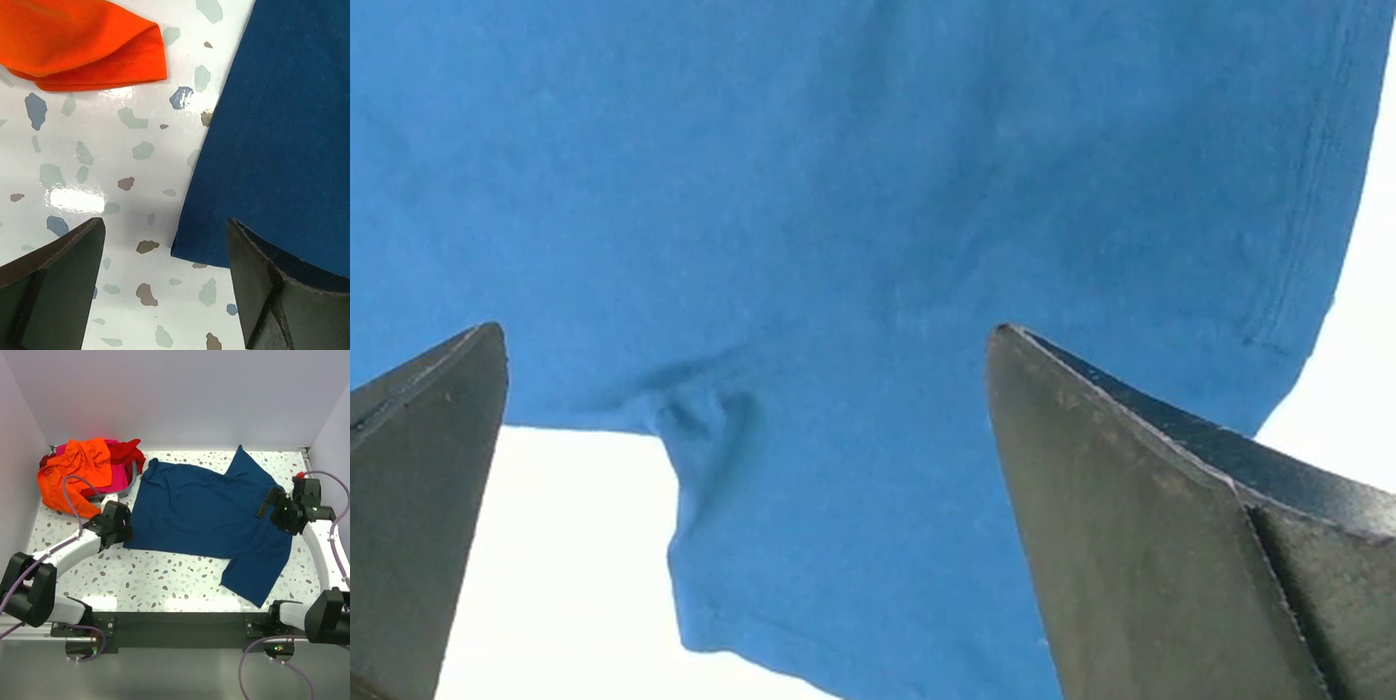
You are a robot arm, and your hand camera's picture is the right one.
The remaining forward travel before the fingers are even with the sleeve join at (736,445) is 66 millimeters.
